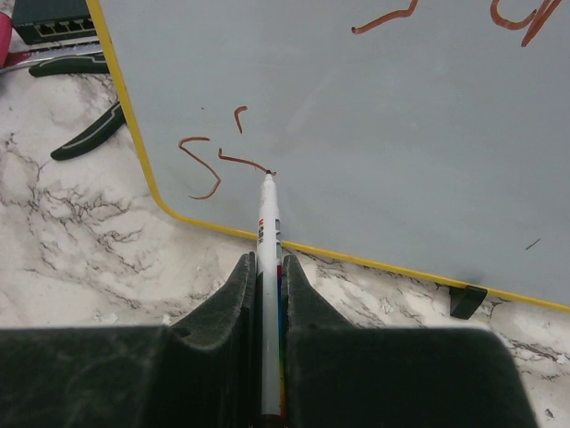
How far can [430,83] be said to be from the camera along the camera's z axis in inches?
6.05

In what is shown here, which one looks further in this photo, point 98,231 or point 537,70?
point 98,231

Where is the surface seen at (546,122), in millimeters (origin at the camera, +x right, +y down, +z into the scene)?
(112, -39, 153)

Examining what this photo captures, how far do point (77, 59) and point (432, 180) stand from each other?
14.23 inches

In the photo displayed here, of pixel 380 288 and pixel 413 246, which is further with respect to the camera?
pixel 380 288

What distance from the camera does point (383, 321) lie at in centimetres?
25.7

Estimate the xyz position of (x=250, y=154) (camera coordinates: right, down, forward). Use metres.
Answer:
(-0.020, -0.034, 0.211)

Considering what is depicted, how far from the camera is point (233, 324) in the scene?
7.9cm

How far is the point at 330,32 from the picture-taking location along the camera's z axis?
0.149 m

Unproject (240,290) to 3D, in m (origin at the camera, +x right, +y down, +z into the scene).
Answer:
(-0.013, 0.022, 0.104)

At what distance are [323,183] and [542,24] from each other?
121mm

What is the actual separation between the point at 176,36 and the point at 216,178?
8.9 cm

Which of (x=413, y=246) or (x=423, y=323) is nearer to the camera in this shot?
(x=413, y=246)

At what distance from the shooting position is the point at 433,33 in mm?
139

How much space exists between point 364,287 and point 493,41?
18.0 centimetres

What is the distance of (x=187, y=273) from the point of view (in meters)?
0.276

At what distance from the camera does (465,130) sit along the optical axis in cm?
16.6

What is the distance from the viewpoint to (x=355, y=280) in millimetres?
270

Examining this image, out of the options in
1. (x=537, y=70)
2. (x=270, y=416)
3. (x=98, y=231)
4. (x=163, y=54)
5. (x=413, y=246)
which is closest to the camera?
(x=270, y=416)

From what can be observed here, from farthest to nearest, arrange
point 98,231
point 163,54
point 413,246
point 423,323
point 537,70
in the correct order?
point 98,231
point 423,323
point 413,246
point 163,54
point 537,70

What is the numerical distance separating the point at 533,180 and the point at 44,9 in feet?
1.515

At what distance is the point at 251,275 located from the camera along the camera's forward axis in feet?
0.392

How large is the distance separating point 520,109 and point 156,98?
17.7 cm
